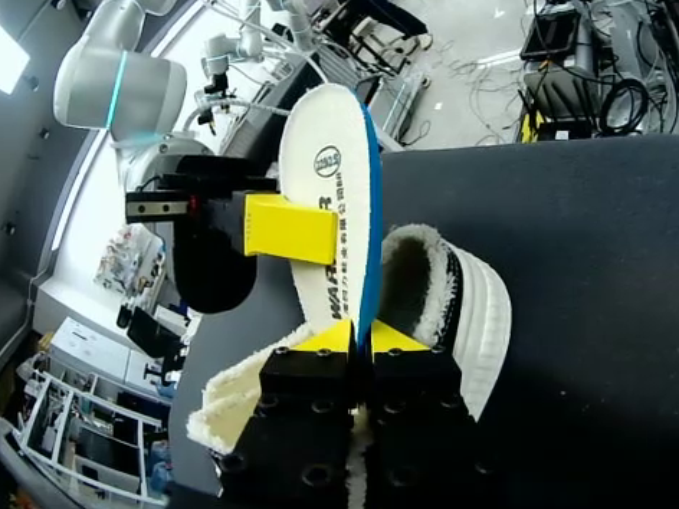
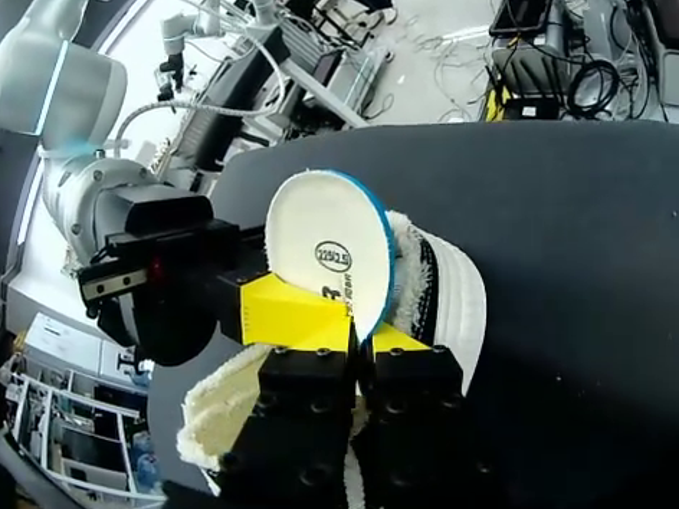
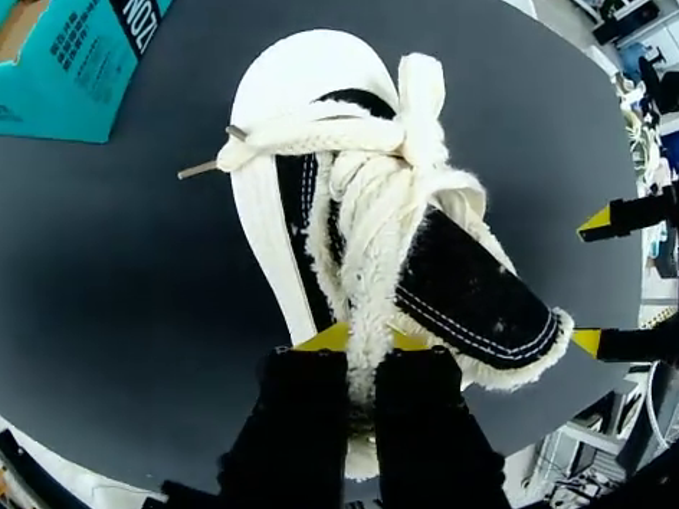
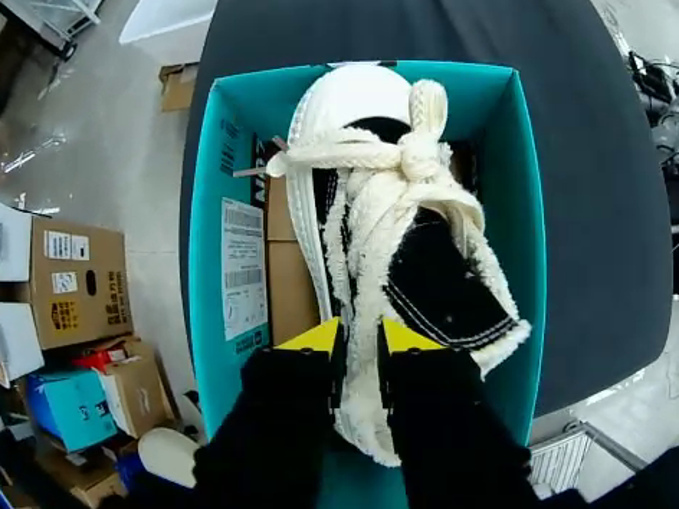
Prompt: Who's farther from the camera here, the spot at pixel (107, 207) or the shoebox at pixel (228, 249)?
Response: the spot at pixel (107, 207)

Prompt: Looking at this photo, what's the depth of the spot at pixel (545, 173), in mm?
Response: 287 mm

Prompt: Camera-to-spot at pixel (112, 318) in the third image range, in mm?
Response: 209 mm

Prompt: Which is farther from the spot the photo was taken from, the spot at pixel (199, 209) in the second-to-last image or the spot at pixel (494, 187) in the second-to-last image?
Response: the spot at pixel (494, 187) in the second-to-last image

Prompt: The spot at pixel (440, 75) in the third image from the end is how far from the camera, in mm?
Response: 1298 mm

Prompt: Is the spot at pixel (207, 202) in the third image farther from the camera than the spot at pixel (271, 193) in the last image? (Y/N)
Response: N

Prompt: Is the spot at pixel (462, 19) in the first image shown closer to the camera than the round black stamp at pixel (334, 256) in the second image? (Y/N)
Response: N

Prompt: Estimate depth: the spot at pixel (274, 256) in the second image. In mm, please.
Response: 130 mm

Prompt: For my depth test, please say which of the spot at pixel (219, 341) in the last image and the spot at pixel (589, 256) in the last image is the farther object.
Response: the spot at pixel (589, 256) in the last image

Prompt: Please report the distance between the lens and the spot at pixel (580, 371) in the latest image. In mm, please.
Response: 276 mm

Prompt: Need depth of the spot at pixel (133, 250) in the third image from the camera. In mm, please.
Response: 215 mm

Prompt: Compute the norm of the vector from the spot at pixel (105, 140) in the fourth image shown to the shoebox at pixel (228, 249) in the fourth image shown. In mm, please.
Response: 1723 mm

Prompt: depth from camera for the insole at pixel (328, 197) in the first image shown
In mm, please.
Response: 121 mm

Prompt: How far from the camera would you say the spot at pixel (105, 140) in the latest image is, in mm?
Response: 1254 mm

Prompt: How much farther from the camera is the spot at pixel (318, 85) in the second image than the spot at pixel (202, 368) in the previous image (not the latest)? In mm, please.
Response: 1078 mm

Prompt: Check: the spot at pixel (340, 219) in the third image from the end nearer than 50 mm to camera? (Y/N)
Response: N

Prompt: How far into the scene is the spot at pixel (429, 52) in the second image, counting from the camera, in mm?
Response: 1417 mm

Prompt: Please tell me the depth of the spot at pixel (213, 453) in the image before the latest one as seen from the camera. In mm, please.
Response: 224 mm

